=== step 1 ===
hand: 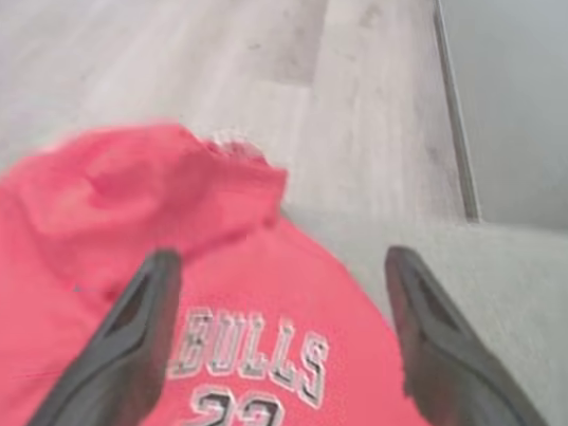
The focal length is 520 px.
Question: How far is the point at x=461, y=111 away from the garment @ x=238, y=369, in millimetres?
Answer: 717 mm

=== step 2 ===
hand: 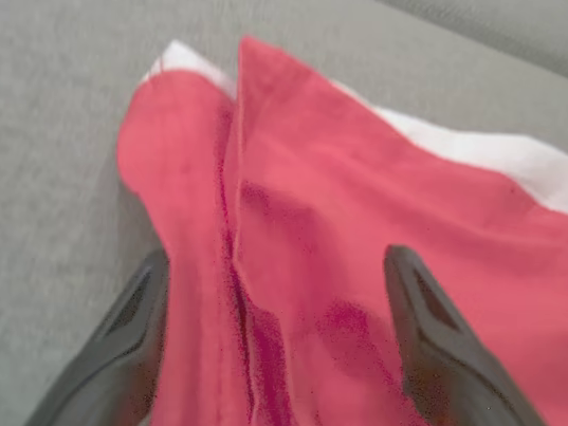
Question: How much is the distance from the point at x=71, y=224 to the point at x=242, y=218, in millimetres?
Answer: 45 mm

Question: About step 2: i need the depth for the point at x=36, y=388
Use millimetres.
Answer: 107 mm

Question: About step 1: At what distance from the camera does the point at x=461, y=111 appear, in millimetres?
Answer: 810 mm

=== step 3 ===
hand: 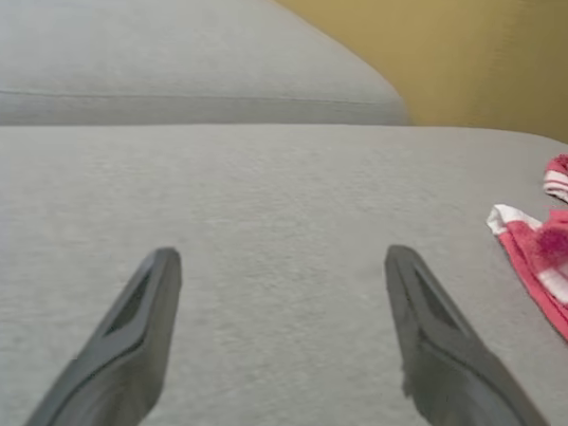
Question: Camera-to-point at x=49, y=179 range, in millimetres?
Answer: 242 mm

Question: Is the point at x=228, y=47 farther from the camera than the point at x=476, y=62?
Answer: no

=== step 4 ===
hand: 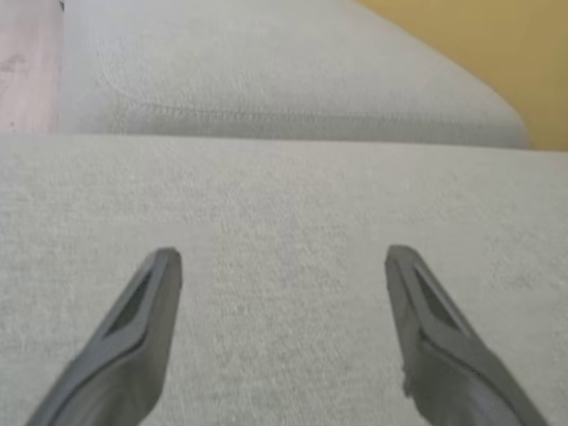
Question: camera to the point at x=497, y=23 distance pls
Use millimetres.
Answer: 789 mm

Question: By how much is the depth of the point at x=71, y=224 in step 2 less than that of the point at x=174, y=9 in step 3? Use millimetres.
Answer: 469 mm

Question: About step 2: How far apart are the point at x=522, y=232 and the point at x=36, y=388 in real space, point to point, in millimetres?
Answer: 154 mm

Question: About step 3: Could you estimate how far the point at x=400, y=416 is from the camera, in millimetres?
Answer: 167 mm

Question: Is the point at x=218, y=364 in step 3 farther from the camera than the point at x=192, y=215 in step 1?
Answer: no

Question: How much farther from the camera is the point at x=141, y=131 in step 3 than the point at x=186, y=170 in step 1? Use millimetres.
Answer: 93 mm

